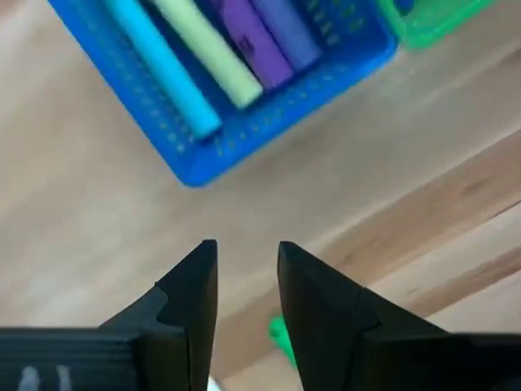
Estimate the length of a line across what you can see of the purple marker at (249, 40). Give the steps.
Actual size ≈ 1.7 cm
Edge pixels: (239, 47), (266, 29)
Size in pixels = √((266 - 239)² + (47 - 29)²) = 32 px
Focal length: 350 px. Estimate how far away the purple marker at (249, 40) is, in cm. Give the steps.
Distance from the camera = focal length × actual size / size in pixels = 350 × 1.7 / 32 = 18.6 cm
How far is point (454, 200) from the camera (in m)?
0.223
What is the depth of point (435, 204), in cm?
22.4
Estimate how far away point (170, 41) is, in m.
0.193
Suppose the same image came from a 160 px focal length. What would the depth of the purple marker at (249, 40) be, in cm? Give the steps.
Distance from the camera = focal length × actual size / size in pixels = 160 × 1.7 / 32 = 8.5 cm
